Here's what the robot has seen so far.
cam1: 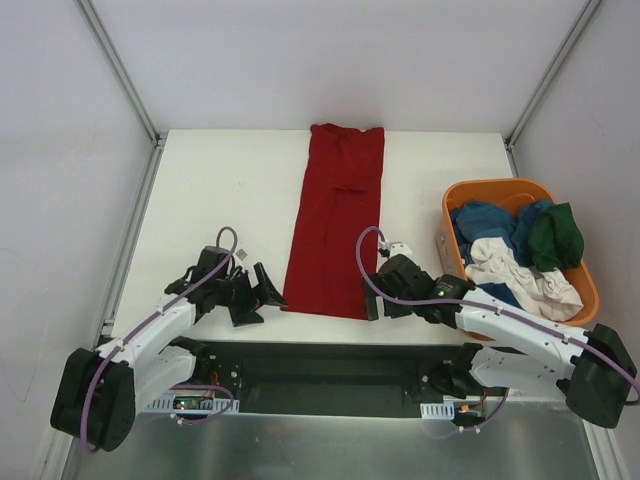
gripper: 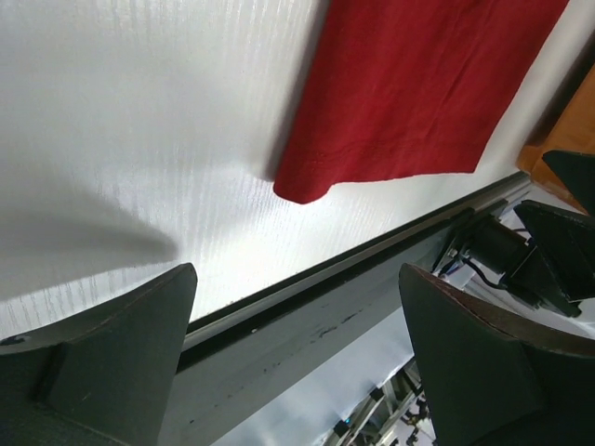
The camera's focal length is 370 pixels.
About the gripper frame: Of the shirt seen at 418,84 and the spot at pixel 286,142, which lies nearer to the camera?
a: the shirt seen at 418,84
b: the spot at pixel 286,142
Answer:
b
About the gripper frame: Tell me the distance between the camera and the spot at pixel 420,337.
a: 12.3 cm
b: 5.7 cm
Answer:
a
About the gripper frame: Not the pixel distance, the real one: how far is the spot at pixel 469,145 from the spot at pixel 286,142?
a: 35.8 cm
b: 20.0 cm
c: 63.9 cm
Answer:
b
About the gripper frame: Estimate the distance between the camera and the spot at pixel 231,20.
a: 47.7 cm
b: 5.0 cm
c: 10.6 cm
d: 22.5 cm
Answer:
c
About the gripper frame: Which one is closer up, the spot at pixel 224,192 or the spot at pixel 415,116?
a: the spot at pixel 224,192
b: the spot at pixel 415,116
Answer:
a
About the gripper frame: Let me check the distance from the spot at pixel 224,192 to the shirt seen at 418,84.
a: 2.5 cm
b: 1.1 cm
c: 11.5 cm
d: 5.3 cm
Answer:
c
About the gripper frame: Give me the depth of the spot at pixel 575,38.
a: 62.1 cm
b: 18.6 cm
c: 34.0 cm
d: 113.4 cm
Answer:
c
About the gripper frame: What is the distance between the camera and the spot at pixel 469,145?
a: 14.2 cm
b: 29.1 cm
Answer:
b
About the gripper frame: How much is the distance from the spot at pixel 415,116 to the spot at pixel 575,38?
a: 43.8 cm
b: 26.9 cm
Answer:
b
